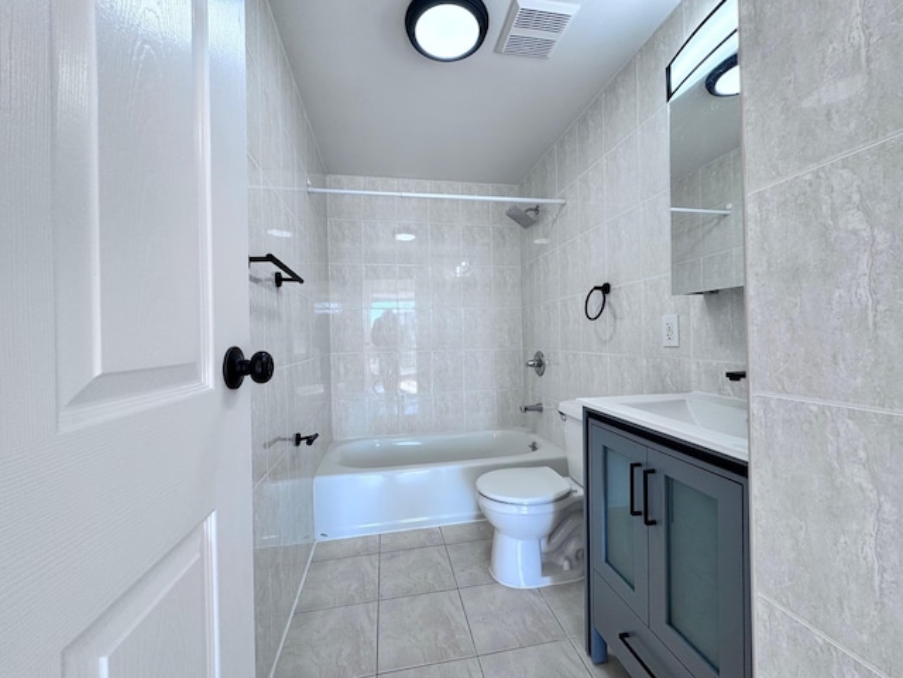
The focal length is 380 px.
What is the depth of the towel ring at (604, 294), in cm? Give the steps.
Edges: (604, 282), (590, 321)
True size ~ 20.7 cm
Size in the image = sqrt((604 - 590)**2 + (321 - 282)**2) = 41 px
Distance = focal length * true size / size in the image = 380 * 20.7 / 41 = 191.9 cm
